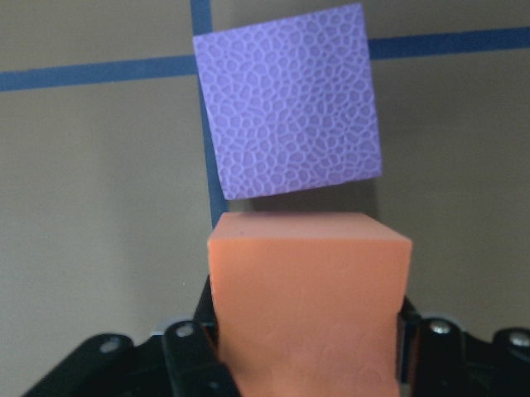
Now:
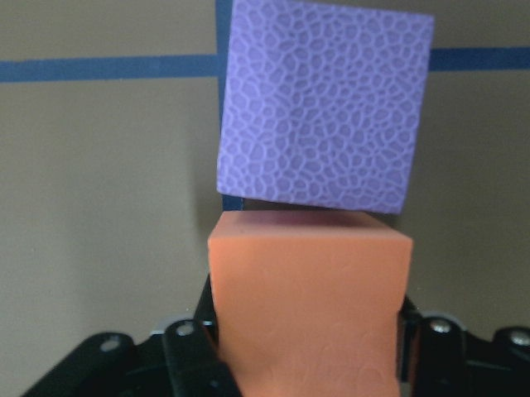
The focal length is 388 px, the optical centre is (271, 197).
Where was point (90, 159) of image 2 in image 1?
[90, 154]
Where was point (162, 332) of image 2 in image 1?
on the gripper
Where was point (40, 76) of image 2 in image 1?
[41, 83]
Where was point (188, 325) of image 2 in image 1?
on the gripper
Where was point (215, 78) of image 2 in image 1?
[195, 76]
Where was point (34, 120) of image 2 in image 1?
[39, 122]
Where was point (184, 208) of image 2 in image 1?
[175, 193]
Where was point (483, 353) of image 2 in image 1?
on the gripper
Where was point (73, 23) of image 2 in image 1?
[67, 34]
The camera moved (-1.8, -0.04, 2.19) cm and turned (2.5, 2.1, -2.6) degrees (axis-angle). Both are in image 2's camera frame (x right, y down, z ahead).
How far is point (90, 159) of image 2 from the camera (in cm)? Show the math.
In image 1: (90, 154)
Lens distortion: small
With the camera's turn undone = (90, 154) rotated by (-2.5, -2.1, 2.6) degrees = (75, 162)
Parallax in x = 75 - 90 = -15 px
Pixels from centre = 75 - 271 = -196 px
Depth = (focal length * move right - pixels from centre * move ahead) / parallax = (388 * (-1.8) - (-196) * 2.19) / (-15) = (-698.4 - (-429.24)) / (-15) = -269.16 / (-15) = 17.9 cm
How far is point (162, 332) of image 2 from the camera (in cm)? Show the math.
In image 1: it moves with the camera, so can't triangulate
Depth by eye ≈ 10.9 cm
